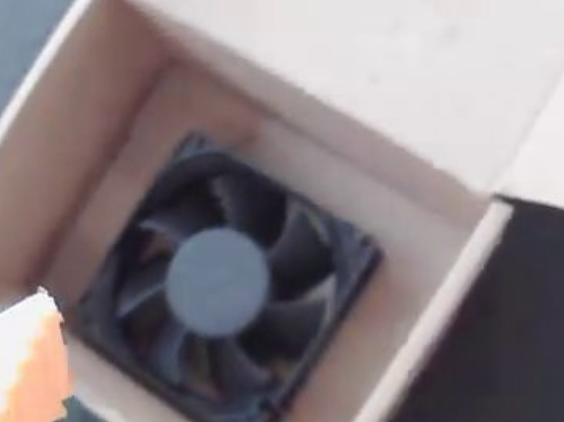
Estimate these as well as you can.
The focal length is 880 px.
Say which is nearer to the lens: the box or the black cooling fan.
The box.
What does the black cooling fan measure across? Use meters.
About 0.094 metres.
how far is it the box at pixel column 328, row 106 to the black cooling fan at pixel column 227, row 284
Use meters.
About 0.089 metres.
